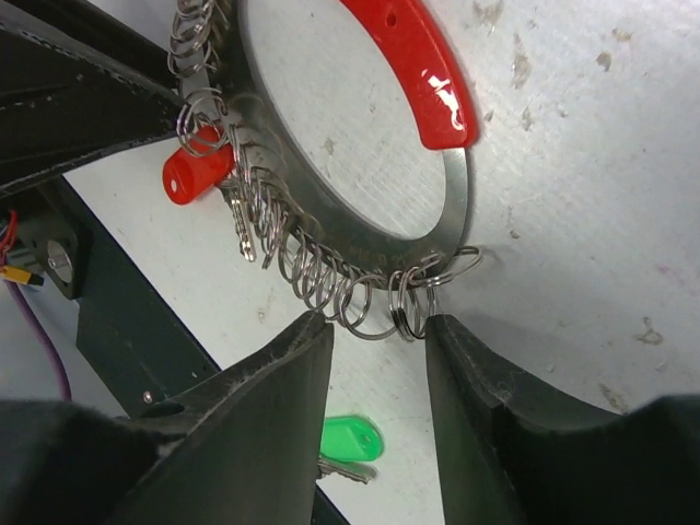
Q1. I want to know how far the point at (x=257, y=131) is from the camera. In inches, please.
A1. 7.3

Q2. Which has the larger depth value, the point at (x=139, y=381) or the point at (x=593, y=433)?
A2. point at (x=139, y=381)

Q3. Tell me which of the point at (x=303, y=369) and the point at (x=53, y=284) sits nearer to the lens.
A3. point at (x=303, y=369)

